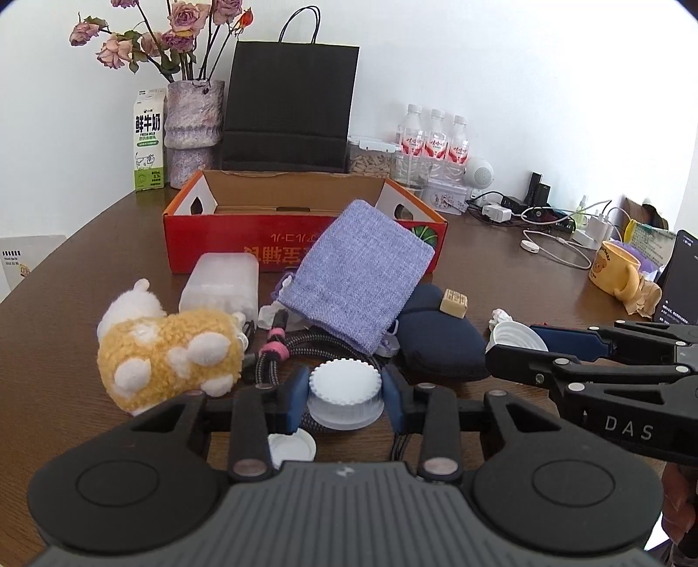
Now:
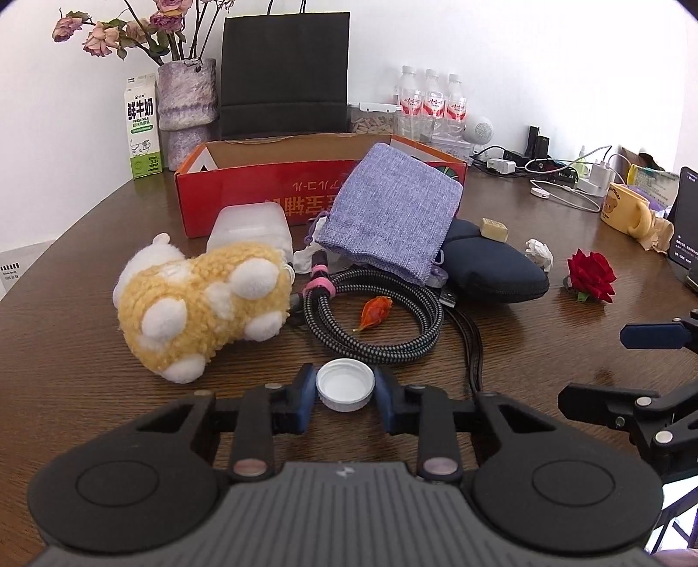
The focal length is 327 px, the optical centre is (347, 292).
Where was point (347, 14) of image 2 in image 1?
[356, 49]
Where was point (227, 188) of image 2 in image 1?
[209, 233]
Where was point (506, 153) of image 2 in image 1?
[505, 199]
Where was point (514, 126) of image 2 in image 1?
[516, 172]
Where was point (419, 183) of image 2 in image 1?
[388, 248]
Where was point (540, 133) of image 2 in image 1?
[541, 181]
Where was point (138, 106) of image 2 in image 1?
[145, 120]
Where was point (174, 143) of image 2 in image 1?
[177, 161]
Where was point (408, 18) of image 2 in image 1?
[420, 55]
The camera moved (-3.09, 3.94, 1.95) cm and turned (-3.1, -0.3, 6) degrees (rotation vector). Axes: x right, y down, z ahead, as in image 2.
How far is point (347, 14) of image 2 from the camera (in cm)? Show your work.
In image 1: (356, 49)
Lens distortion: too large to triangulate
Estimated depth: about 46.8 cm
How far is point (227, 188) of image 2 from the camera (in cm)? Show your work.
In image 1: (209, 233)
Lens distortion: too large to triangulate
Estimated depth: about 29.8 cm
